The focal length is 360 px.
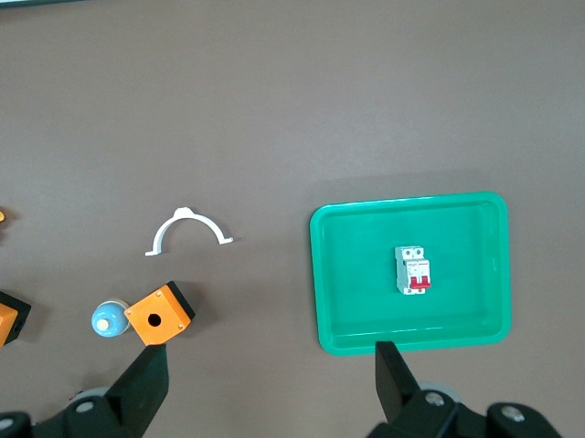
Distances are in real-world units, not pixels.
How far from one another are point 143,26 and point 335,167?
0.40 metres

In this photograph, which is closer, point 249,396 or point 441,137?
point 441,137

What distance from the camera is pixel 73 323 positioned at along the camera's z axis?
63.2 centimetres

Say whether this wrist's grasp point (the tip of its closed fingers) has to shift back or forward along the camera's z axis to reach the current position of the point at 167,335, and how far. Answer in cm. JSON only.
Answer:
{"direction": "forward", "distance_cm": 40.5}

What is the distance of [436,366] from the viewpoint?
63.4 cm

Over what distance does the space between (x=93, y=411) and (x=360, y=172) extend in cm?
55.3

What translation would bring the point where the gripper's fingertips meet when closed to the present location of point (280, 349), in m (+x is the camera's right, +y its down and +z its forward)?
(-0.015, 0.173, 0.470)

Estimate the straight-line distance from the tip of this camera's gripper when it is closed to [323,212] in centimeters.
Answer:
43.6

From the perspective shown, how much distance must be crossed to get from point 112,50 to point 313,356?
0.64 metres

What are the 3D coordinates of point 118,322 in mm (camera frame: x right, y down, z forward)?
(-300, 174, 598)

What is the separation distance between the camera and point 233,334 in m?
0.63

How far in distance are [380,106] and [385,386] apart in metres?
0.54

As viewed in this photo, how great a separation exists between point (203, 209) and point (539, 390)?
68.6 centimetres

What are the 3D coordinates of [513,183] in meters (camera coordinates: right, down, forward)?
(0.378, -0.063, 0.607)

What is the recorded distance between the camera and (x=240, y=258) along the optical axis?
62.2 cm

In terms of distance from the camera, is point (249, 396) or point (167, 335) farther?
point (249, 396)

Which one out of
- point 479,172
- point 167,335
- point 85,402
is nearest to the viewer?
point 85,402

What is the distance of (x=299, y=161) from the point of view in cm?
60.7

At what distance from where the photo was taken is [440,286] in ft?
2.04

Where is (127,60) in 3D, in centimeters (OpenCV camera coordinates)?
(-28.4, -27.2, 59.5)

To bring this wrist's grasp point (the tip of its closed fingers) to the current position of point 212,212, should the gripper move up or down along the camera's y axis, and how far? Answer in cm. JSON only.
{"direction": "up", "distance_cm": 7.4}

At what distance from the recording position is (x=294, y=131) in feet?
1.98

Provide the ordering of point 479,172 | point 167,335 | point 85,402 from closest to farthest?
1. point 85,402
2. point 167,335
3. point 479,172

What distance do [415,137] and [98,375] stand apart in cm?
70.9

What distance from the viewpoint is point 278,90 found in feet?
1.96

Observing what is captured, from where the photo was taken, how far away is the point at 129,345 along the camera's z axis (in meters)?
0.64

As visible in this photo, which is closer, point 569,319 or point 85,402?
point 85,402
